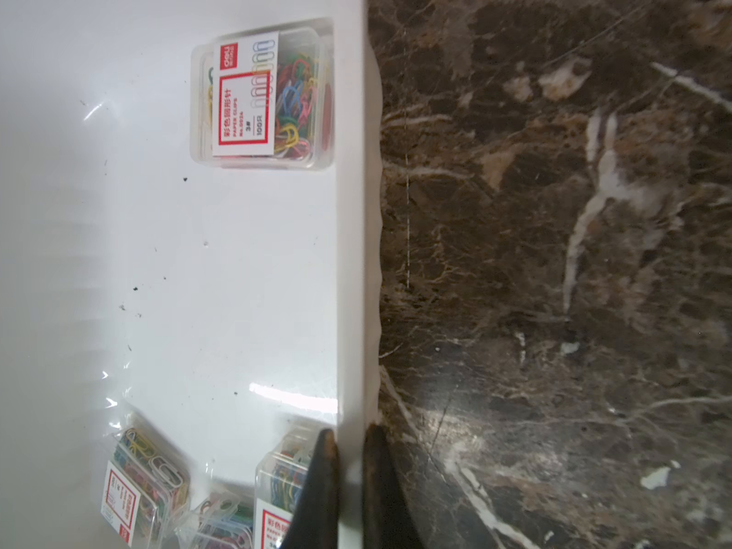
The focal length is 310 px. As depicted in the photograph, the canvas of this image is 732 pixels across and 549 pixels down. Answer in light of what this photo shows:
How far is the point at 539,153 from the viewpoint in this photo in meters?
0.127

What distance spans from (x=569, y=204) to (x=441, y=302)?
0.062m

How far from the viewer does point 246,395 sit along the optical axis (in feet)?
0.547

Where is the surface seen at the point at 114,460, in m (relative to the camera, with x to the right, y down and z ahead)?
(-0.157, 0.108, 0.184)

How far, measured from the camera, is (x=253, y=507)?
16.9 centimetres

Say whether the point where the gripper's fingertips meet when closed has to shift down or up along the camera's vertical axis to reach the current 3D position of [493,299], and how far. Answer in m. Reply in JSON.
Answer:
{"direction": "up", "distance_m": 0.040}

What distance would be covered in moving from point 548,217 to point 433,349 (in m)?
0.072

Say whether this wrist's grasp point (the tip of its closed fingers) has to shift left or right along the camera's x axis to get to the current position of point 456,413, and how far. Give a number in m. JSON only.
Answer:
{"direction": "right", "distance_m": 0.047}

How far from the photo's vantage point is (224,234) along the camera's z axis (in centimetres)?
15.9

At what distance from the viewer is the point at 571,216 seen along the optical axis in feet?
0.412

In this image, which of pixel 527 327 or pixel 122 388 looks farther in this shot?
pixel 122 388

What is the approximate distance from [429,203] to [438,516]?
144mm

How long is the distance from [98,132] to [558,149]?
9.54 inches

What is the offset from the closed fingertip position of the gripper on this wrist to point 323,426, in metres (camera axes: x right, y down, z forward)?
(-0.019, 0.024, 0.066)

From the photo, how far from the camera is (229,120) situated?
13.7 cm

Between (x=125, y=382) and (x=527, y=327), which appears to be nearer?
(x=527, y=327)

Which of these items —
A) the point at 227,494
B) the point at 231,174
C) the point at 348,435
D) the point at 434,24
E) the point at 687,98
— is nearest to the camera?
the point at 348,435

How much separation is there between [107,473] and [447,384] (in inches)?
8.41

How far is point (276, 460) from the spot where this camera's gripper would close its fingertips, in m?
0.080

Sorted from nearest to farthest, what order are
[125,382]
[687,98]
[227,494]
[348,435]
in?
1. [348,435]
2. [687,98]
3. [227,494]
4. [125,382]

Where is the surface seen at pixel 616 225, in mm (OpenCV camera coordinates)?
(94, -17, 121)

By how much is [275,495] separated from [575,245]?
0.565 feet

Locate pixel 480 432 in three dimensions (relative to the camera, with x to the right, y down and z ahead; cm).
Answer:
(5.3, 6.8, 14.5)

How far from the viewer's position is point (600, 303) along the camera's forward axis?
0.125 m

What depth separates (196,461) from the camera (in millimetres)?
183

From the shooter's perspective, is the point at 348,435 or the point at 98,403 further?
the point at 98,403

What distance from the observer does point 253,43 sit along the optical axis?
13.1cm
